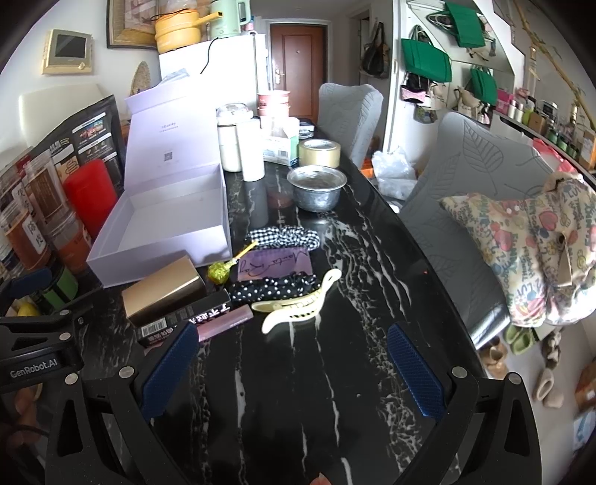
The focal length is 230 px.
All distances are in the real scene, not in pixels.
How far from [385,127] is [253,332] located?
2.086m

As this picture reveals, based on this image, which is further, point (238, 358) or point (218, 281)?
point (218, 281)

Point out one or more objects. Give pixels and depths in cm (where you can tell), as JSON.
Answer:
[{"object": "black marble-veined table", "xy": [365, 261], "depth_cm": 30.1}, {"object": "cream hair clip", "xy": [298, 304], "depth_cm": 23.7}, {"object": "brown door", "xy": [296, 56]}]

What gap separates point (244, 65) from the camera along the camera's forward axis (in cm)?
76.8

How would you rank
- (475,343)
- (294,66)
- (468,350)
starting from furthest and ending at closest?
(294,66) → (475,343) → (468,350)

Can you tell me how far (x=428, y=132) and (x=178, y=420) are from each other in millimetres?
2420

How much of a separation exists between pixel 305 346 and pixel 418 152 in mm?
2275

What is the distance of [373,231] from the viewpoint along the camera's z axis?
34.6cm

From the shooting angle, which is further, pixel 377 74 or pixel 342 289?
pixel 377 74

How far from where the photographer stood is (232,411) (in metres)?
0.170

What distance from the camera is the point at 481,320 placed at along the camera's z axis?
11.60 inches

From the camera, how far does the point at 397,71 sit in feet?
4.139

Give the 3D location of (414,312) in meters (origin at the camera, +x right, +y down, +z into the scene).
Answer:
(0.145, 0.069, 0.241)

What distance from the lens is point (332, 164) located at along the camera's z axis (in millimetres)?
509

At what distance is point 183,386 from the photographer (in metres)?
0.184

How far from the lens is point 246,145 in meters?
0.421

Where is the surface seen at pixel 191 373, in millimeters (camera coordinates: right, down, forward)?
(-104, 121, 195)

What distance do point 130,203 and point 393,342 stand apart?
1.707 ft
